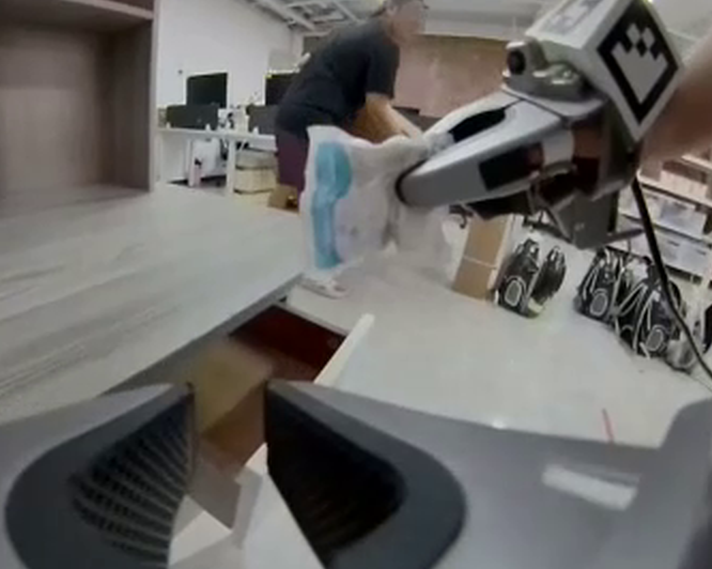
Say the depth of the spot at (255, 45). Close to 4.187 metres.
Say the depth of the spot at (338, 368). Close to 0.260 metres.
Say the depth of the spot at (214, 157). Close to 4.192 metres.
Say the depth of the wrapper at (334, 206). Close to 0.198 metres.
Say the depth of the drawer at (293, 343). Close to 0.378 metres.
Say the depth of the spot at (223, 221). Close to 0.349 metres.
